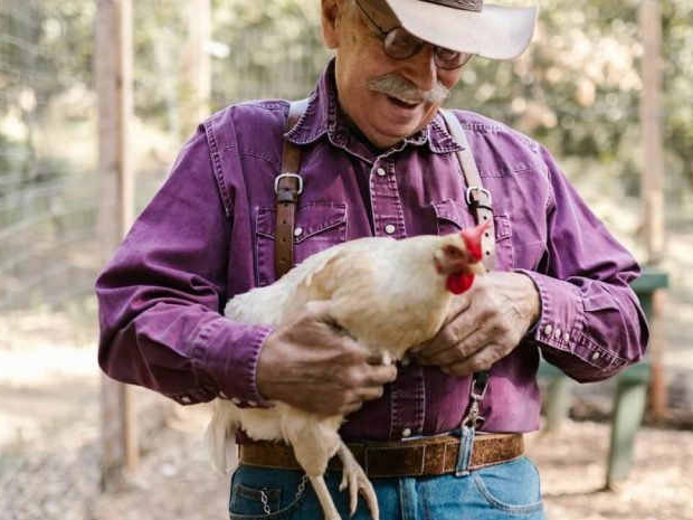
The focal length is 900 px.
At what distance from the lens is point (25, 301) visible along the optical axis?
8855mm

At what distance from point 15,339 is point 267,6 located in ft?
13.4

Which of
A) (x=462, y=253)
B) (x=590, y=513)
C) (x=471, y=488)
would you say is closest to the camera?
(x=462, y=253)

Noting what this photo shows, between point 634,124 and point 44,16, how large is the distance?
5560 mm

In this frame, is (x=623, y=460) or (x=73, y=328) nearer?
(x=623, y=460)

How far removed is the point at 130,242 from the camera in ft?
5.77

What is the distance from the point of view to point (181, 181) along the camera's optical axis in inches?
71.4

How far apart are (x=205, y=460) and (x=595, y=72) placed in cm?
524

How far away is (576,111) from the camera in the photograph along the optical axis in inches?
306

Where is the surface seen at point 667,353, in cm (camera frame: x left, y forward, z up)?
(-289, 807, -84)

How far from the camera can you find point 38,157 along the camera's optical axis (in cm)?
693

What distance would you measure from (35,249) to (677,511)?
5.91m

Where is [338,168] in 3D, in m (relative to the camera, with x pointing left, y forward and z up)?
(0.02, 1.87, 0.19)

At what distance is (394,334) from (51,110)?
6971 millimetres

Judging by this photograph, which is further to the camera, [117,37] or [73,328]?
[73,328]

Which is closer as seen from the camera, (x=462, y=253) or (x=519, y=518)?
(x=462, y=253)

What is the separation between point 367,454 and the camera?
176cm

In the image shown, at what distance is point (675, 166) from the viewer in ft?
31.0

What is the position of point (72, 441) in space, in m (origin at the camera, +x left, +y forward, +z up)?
(1.77, 5.88, -1.17)

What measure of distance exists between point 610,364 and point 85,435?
4.86 meters

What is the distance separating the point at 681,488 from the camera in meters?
5.31

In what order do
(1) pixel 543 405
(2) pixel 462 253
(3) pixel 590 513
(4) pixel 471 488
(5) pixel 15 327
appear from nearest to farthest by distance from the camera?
(2) pixel 462 253, (4) pixel 471 488, (3) pixel 590 513, (1) pixel 543 405, (5) pixel 15 327

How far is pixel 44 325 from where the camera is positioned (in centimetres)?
838
